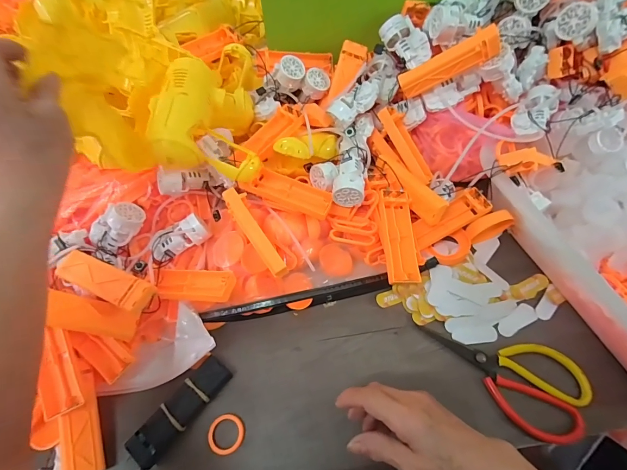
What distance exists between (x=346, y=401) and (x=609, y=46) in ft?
1.567

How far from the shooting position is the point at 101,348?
0.359 m

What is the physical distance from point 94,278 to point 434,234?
0.385m

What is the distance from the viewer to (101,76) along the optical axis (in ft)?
1.113

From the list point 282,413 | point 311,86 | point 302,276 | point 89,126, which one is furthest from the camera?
point 311,86

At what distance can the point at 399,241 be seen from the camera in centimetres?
37.6

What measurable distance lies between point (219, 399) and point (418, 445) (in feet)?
0.680

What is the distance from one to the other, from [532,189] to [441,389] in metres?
0.259

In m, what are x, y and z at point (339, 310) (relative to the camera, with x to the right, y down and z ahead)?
(0.032, 0.091, 0.401)

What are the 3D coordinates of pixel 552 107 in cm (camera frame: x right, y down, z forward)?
(28.7, -15.4, 40.0)

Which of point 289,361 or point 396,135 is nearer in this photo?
point 289,361

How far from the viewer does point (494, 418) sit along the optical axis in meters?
0.341

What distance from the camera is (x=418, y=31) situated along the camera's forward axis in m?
0.430

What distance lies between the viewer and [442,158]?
438mm

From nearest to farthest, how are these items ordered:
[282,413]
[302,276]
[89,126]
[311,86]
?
[89,126], [282,413], [302,276], [311,86]

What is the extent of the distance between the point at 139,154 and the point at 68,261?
137 millimetres

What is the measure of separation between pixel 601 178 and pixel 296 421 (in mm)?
432

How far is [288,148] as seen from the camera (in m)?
0.384

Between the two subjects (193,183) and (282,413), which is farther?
(193,183)

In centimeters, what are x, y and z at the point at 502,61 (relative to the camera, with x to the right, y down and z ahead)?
(21.4, -19.7, 37.6)

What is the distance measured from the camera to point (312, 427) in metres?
0.351

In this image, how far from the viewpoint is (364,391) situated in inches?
11.38

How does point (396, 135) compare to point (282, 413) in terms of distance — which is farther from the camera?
point (396, 135)
